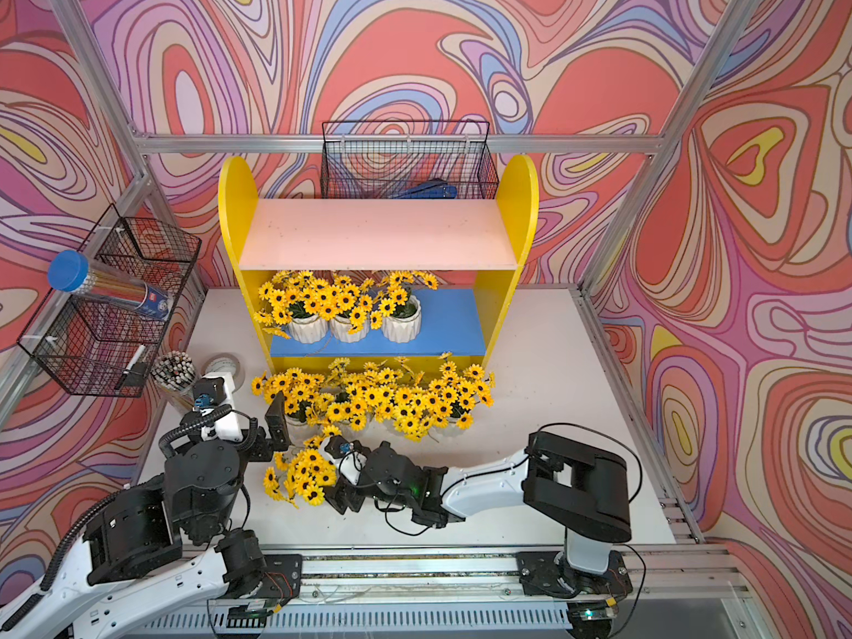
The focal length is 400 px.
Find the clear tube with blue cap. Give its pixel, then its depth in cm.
(156, 301), 76.7 cm
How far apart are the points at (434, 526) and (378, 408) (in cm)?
26.3
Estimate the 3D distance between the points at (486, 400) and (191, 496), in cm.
60.8
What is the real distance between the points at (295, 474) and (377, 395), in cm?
21.9
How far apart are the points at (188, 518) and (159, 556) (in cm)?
4.5
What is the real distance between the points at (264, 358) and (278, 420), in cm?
39.5
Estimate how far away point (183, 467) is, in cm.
41.5
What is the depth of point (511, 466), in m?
0.528
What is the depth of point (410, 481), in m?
0.637
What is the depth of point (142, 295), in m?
0.745
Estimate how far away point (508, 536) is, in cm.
79.6
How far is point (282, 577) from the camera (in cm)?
73.7
